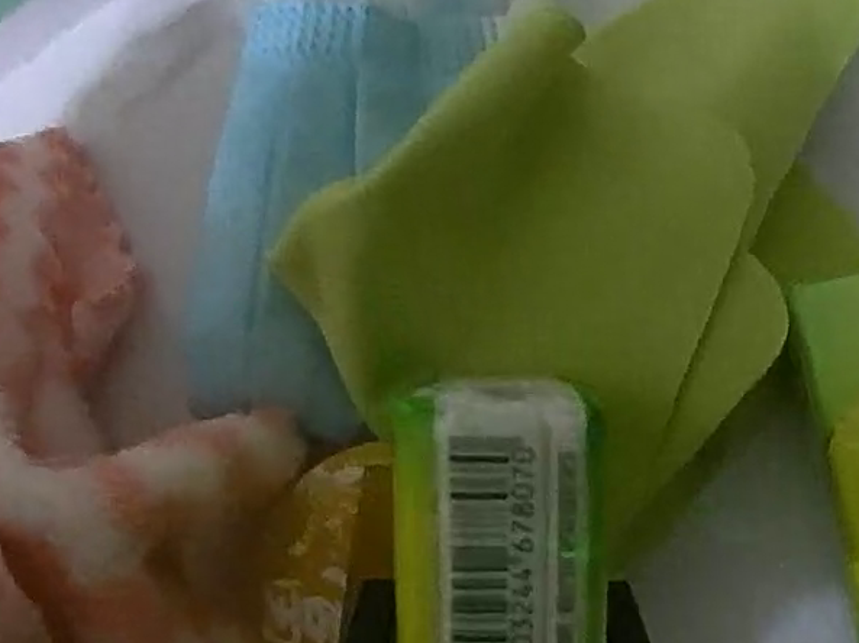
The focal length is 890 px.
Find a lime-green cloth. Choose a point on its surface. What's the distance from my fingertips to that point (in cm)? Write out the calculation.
Where the fingertips would meet: at (488, 617), depth ≈ 12.9 cm
Lime-green cloth: at (574, 217), depth ≈ 13.0 cm
Forward = object depth − fingertip depth = 13.0 − 12.9 = 0.1 cm
Right of the fingertips ≈ 1.3 cm
Down from the fingertips ≈ -5.9 cm
Total distance = √(forward² + right² + down²) = √(0.1² + 1.3² + (-5.9)²) = 6.0 cm
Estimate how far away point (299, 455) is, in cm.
14.6
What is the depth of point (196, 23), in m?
0.190
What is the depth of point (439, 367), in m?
0.127
